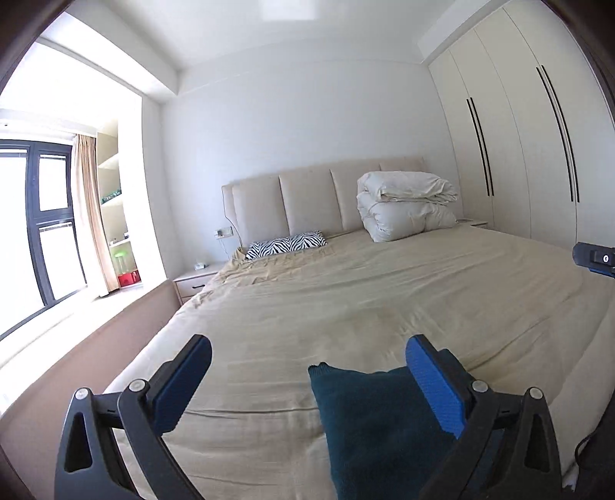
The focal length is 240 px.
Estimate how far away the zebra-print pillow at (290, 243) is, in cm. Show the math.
Actual size ≈ 60.0 cm
Edges: (247, 252), (323, 237)
Size in pixels = √((323 - 247)² + (252 - 237)²) = 77 px
Depth = focal length · actual size / size in pixels = 240 · 60.0 / 77 = 187.0 cm
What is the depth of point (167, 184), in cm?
201.5
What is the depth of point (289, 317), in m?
0.72
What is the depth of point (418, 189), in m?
1.35
